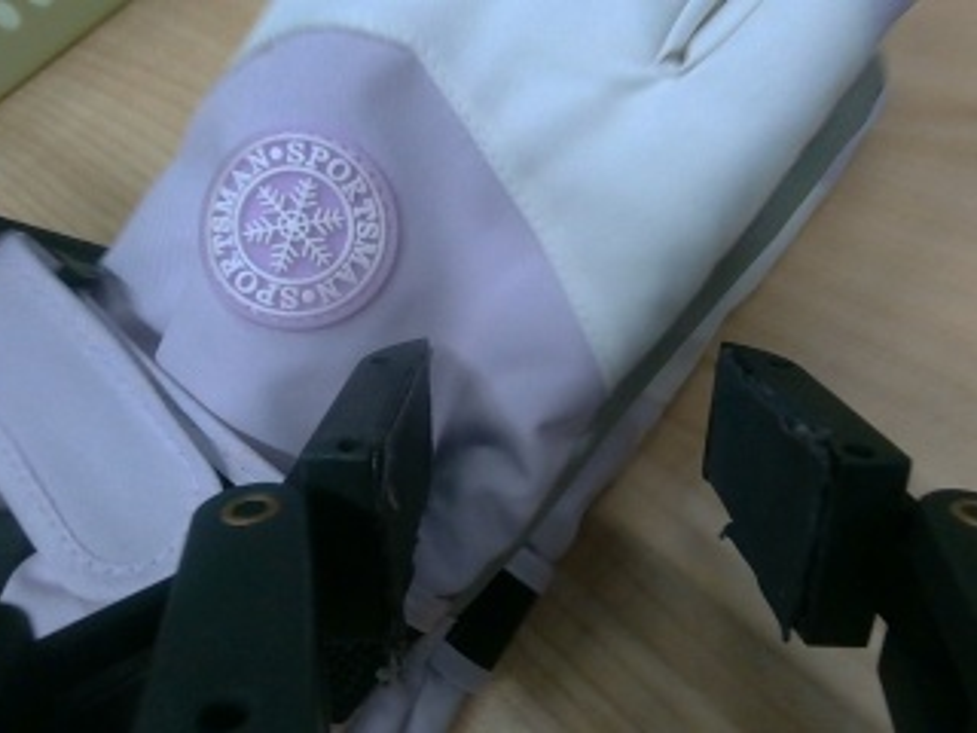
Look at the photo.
Tell me the distance from the camera to the round snowflake logo. I need it in millimeters. Digits only. -> 92
width check, the round snowflake logo vs 40 mm: is it wider
Write 1 for yes and 0 for no. -> 0
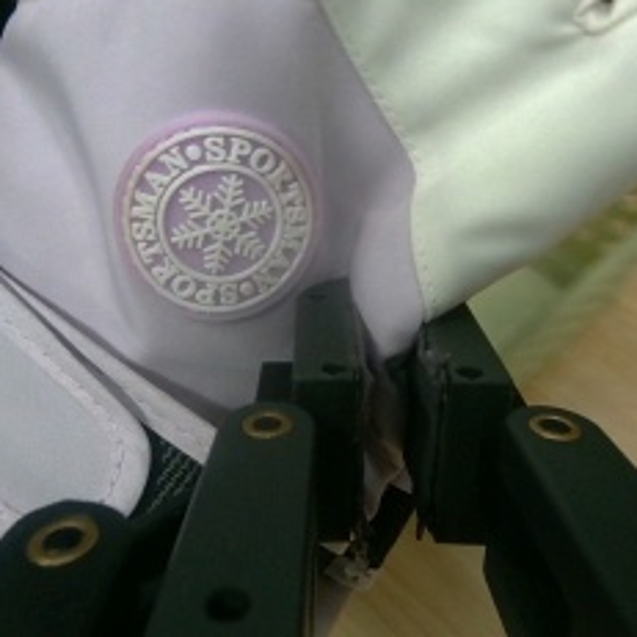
Tell me the distance from the camera to the glove. I need it in millimeters. Digits only. -> 88
